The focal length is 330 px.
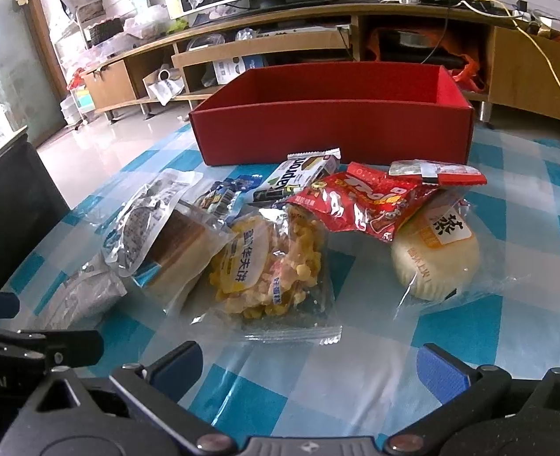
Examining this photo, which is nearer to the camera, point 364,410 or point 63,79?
point 364,410

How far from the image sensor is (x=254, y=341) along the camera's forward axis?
0.657 ft

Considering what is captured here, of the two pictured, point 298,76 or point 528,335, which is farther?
point 298,76

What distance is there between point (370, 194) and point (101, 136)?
1.83m

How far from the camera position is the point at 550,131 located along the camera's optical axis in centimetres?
83.4

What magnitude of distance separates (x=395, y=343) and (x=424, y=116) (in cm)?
20.2

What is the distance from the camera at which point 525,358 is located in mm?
148

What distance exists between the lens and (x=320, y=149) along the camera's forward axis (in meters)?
0.32

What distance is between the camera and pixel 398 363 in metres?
0.17

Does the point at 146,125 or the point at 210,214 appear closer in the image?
the point at 210,214

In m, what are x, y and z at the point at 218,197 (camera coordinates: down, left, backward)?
(-0.025, 0.050, -0.266)

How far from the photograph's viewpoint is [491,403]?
2.38 inches

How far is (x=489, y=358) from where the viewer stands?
156mm

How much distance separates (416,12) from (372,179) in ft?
2.63

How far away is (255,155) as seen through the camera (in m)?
0.34

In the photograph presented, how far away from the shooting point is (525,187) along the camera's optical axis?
25.8cm

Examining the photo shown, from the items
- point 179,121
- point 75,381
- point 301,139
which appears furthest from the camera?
point 179,121

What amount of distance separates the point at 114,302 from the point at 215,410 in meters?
0.12

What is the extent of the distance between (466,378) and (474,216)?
0.18 m

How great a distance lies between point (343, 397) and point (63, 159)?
6.469ft

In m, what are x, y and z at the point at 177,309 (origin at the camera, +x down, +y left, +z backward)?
(0.050, 0.066, -0.198)

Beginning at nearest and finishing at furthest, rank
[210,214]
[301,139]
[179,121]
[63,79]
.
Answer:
1. [210,214]
2. [301,139]
3. [179,121]
4. [63,79]

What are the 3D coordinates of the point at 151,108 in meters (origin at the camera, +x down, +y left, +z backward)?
(-0.640, 0.677, -1.564)
